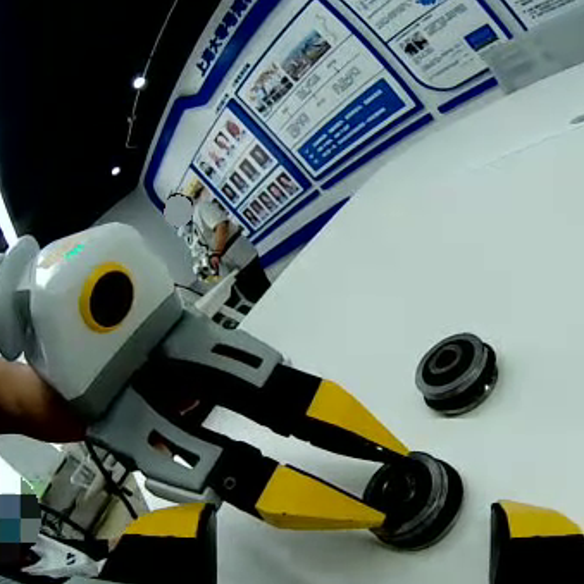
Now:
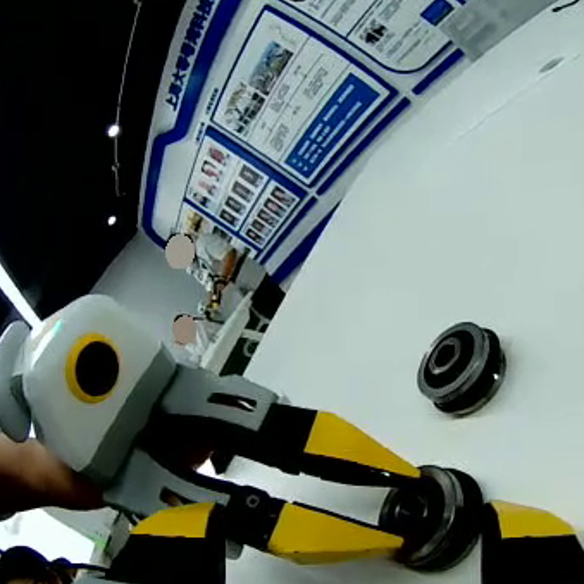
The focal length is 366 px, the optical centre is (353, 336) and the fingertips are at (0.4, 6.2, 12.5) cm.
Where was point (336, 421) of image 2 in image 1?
[339, 391]
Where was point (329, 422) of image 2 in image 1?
[333, 392]
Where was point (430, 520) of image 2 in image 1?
[415, 502]
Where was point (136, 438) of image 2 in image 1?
[132, 376]
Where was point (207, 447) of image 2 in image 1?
[204, 397]
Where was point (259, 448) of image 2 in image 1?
[257, 406]
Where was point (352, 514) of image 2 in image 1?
[340, 484]
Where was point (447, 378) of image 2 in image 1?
[444, 378]
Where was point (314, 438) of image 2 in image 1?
[316, 403]
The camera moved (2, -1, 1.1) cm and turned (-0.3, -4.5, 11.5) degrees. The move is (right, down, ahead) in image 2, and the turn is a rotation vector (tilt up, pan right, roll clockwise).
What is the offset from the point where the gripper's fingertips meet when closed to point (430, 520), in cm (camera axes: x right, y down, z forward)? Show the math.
Same point in image 1: (415, 502)
Lens distortion: significant, but it mostly cancels in the depth
Corrected for the turn = (415, 502) rotated by (0.3, 4.5, -11.5) degrees = (477, 484)
Shift in x = 477 - 430 = 47 px
Pixels from centre = 477 - 353 = 124 px
Depth = (focal length * move right - pixels from centre * move ahead) / shift = (366 * 2 - 124 * 1.1) / 47 = (732 - 136.4) / 47 = 595.6 / 47 = 12.7 cm
Right of the camera: about 3.0 cm
Down from the camera: about 7.2 cm
From the fingertips = (right, down, depth) - fingertips = (3.0, 7.2, 12.7) - (0.4, 6.2, 12.5) = (2.6, 1.0, 0.2) cm
Is that point where the fingertips would close? maybe
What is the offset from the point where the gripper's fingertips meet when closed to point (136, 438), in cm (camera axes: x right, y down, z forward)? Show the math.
Same point in image 1: (132, 376)
Lens distortion: too large to triangulate
Depth: about 14.6 cm
Right of the camera: about -10.2 cm
Down from the camera: about 4.8 cm
From the fingertips = (right, down, depth) - fingertips = (-10.2, 4.8, 14.6) - (0.4, 6.2, 12.5) = (-10.6, -1.4, 2.1) cm
Is that point where the fingertips would close? no
